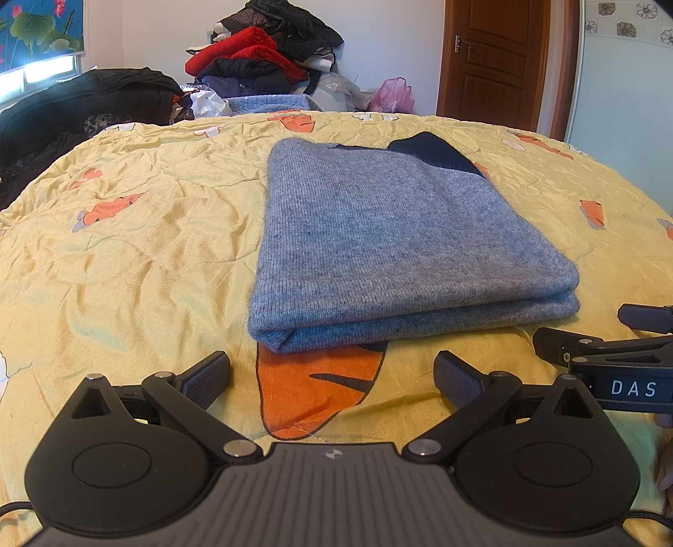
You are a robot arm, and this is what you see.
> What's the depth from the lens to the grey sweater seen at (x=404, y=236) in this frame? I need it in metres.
0.194 m
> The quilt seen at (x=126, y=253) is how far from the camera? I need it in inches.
8.3 in
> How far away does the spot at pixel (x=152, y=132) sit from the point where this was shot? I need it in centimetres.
52.8 cm
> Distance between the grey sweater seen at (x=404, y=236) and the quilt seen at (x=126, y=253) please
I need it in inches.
8.2 in
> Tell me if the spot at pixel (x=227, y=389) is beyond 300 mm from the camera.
no
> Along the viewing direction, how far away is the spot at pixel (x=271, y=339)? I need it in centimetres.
14.7 cm
